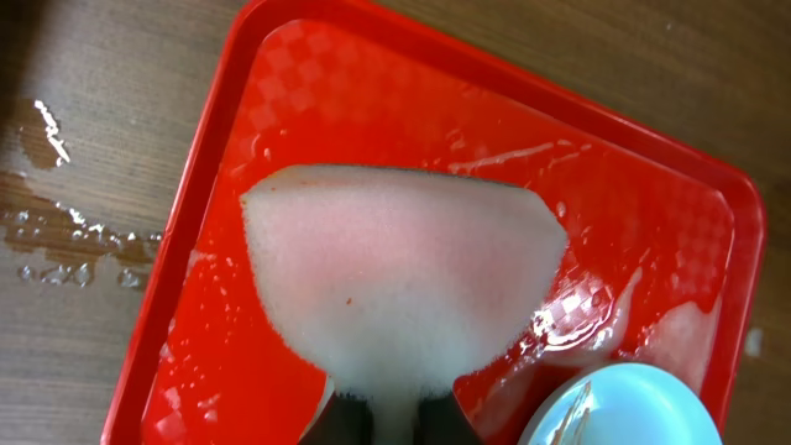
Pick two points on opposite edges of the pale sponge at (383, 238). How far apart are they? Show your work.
Actual size ≈ 5.3 cm
Endpoints: (319, 166), (492, 359)
Size in pixels = √((492 - 319)² + (359 - 166)²) = 259 px
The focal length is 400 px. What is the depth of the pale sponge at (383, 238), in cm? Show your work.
Distance from the camera = focal length × actual size / size in pixels = 400 × 5.3 / 259 = 8.2 cm
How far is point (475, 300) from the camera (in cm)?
7.7
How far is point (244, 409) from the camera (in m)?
0.225
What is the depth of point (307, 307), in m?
0.076
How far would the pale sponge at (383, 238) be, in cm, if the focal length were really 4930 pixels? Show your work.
Distance from the camera = focal length × actual size / size in pixels = 4930 × 5.3 / 259 = 100.9 cm
